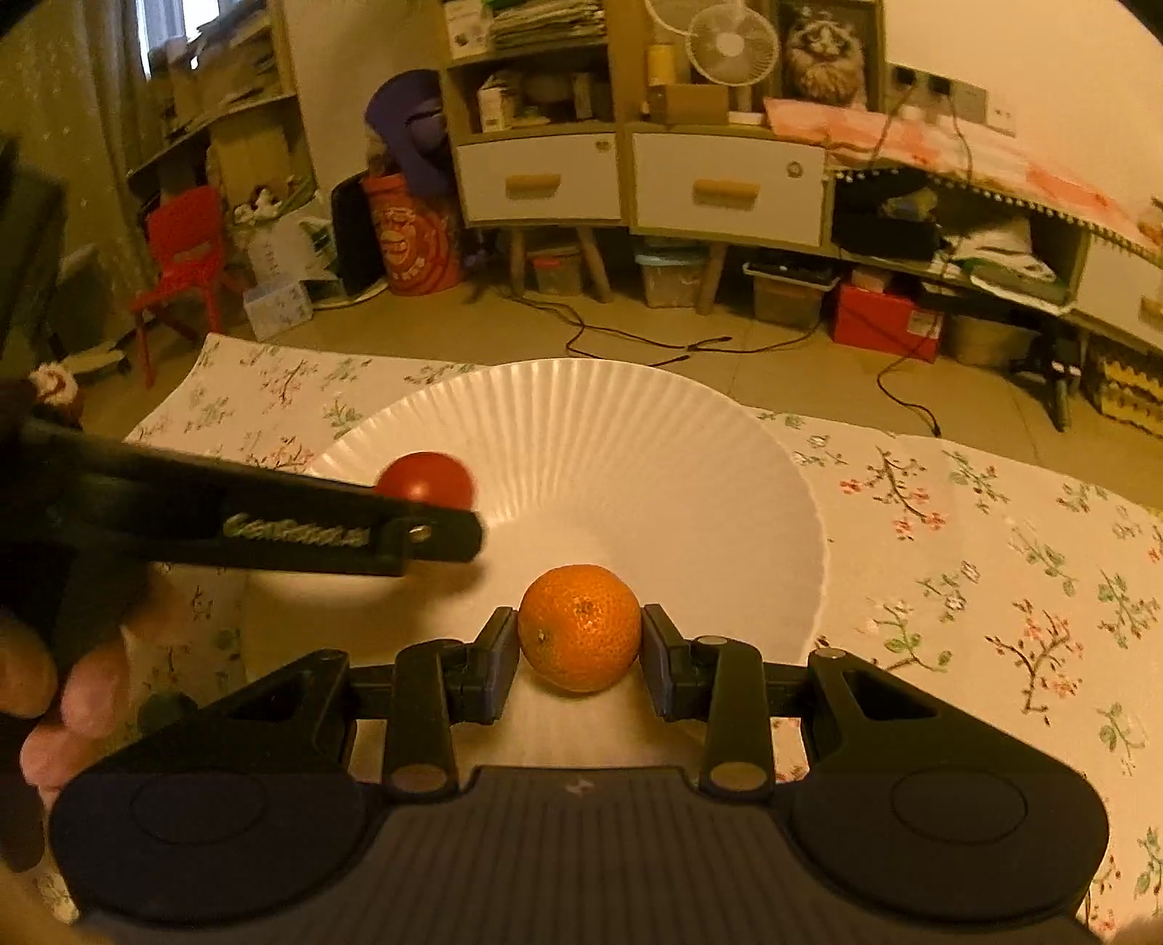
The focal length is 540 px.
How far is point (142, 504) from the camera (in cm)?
8.5
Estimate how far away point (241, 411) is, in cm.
35.1
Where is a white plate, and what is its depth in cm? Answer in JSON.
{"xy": [636, 470], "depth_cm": 23.1}
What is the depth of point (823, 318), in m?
1.04
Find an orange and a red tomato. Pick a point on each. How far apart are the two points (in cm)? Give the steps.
Orange: pixel (579, 621), depth ≈ 13.3 cm
Red tomato: pixel (421, 477), depth ≈ 18.4 cm
Gap in the image plane ≈ 6.7 cm
Depth gap = 18.4 - 13.3 = 5.1 cm
Total distance = √(gap in the image plane² + depth gap²) = √(6.7² + 5.1²) = 8.4 cm
